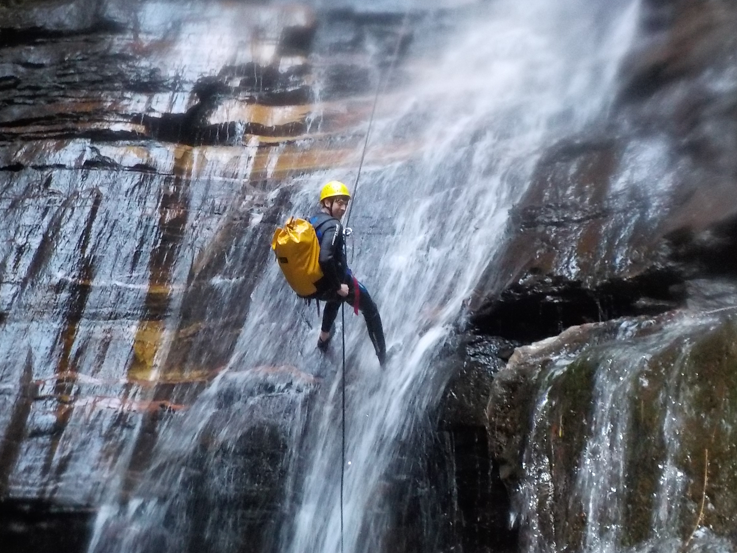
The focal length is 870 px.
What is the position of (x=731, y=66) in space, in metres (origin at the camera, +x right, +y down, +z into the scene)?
(2.40, -1.40, 5.84)

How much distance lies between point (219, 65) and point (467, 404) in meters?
5.22

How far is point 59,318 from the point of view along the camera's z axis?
7.07 metres

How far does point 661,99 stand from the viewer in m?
6.33

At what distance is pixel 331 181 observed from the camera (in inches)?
264

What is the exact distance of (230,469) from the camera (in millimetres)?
6062

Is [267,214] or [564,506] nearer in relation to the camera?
[564,506]

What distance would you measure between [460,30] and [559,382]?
696cm

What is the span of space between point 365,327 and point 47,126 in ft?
13.2

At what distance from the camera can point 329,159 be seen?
8320 mm

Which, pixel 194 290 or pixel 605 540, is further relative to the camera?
pixel 194 290

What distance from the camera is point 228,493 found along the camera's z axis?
6036 millimetres

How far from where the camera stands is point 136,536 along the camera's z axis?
6.21 metres

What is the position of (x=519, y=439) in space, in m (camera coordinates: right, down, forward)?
(0.77, 0.83, 4.57)

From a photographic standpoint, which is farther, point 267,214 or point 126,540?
point 267,214

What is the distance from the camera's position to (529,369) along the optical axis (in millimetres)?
4692

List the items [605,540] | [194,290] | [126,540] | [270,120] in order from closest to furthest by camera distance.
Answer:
[605,540]
[126,540]
[194,290]
[270,120]

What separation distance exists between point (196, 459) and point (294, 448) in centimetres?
75

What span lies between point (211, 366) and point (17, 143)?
320cm

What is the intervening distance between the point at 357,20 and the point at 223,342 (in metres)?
4.95

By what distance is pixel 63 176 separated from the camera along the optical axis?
7.89 metres

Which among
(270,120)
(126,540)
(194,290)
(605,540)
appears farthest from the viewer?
(270,120)

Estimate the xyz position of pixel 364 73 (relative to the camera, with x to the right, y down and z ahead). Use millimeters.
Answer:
(-51, -2235, 9497)
